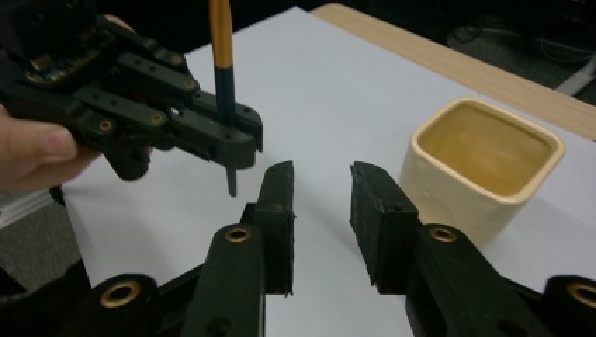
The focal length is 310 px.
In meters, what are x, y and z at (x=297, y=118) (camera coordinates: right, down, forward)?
(0.000, -0.066, 0.411)

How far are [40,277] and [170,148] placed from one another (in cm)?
127.0

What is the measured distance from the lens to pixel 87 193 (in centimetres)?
36.1

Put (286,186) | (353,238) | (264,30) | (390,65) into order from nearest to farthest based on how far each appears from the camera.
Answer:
1. (286,186)
2. (353,238)
3. (390,65)
4. (264,30)

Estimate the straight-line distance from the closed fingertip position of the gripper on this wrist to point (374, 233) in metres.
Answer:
0.038

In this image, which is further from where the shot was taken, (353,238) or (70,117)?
(353,238)

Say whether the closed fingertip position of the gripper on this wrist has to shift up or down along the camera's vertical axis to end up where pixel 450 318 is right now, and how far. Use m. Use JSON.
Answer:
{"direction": "down", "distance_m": 0.019}

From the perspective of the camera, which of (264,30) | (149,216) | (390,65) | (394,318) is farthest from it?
(264,30)

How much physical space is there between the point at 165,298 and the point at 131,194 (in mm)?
337

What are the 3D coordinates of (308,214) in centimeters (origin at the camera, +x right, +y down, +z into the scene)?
(1.1, 4.7, 31.5)

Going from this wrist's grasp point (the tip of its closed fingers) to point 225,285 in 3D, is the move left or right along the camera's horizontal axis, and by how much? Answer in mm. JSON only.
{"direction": "left", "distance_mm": 22}

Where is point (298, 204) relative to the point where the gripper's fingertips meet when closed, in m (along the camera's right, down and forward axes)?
(-0.008, 0.032, 0.212)

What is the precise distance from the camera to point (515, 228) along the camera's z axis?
11.17 inches

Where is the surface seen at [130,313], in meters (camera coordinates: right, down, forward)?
(-0.029, 0.025, 0.053)

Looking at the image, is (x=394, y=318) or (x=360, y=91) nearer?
(x=394, y=318)

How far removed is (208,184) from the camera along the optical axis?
13.89 inches

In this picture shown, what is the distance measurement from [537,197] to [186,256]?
1.157ft

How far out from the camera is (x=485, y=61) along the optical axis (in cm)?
156.9

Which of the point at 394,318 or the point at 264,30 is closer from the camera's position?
the point at 394,318

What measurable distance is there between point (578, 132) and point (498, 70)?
14.3 centimetres

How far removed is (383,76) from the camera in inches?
17.78

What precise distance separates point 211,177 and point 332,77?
0.236m

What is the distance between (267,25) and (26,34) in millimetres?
506

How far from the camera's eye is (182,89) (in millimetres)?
162

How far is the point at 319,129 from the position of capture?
39.2 cm

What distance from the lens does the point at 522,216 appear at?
11.42 inches

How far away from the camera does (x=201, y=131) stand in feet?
0.461
